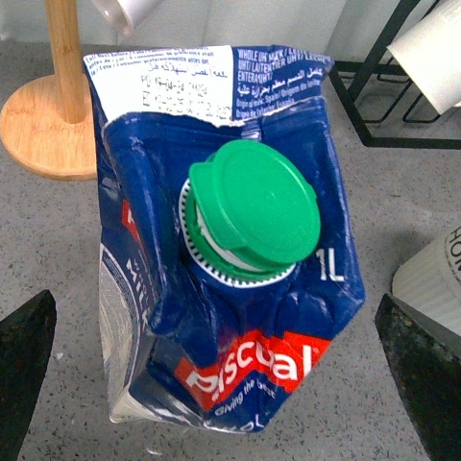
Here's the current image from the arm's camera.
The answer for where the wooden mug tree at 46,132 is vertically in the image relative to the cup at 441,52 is down.
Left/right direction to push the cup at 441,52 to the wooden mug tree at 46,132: left.
